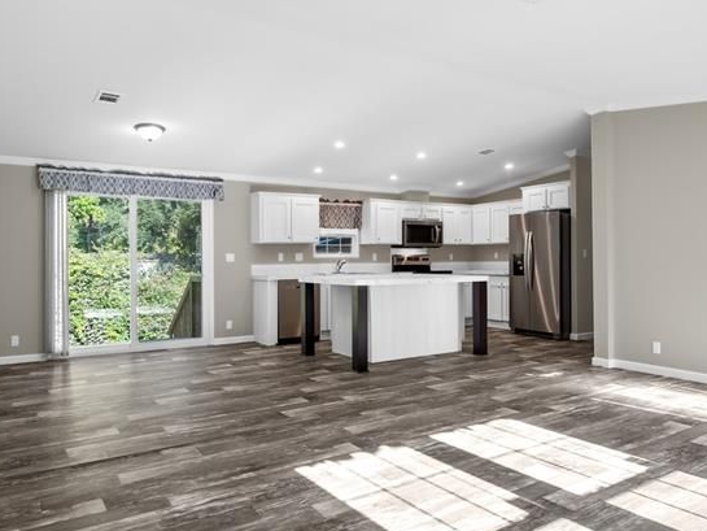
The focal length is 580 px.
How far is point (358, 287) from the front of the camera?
238 inches

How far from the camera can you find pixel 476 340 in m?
6.91

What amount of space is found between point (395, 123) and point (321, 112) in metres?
0.96

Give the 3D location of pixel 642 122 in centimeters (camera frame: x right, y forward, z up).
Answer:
(293, 559, 145)

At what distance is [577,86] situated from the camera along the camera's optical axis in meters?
5.23

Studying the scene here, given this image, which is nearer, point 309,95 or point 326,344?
point 309,95

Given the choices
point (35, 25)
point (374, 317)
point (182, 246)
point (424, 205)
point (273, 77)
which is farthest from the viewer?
point (424, 205)

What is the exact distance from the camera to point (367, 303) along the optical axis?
6.22 m

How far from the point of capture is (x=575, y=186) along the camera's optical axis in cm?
784

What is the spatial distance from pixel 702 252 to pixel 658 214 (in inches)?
22.2

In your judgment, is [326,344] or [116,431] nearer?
[116,431]

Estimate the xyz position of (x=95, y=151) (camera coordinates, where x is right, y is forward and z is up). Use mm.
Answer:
(-2923, 6898, 1320)

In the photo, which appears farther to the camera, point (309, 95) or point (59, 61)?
point (309, 95)

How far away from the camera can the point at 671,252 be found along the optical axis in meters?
5.39

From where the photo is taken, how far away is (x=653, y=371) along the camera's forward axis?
554 cm

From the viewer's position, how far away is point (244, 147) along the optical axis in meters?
7.14

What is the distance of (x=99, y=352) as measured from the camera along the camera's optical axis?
7416mm

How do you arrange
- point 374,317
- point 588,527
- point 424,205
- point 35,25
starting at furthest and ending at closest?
point 424,205 → point 374,317 → point 35,25 → point 588,527

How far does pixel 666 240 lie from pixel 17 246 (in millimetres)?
7027

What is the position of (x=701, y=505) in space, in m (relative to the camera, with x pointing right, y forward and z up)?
(1.67, 2.66, -1.15)

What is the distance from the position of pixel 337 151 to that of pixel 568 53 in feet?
12.1

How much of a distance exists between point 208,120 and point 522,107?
11.2 ft

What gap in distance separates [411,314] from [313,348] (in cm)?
134
